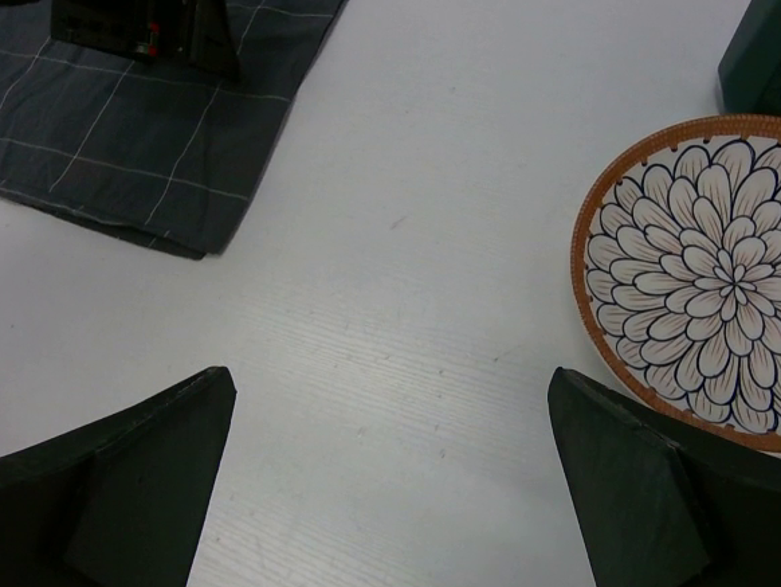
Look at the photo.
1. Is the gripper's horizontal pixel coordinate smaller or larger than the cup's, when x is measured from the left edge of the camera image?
smaller
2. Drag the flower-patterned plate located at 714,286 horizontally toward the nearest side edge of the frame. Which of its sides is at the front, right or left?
right
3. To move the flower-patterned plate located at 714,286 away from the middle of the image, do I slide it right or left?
right
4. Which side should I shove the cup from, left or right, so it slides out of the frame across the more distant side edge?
right
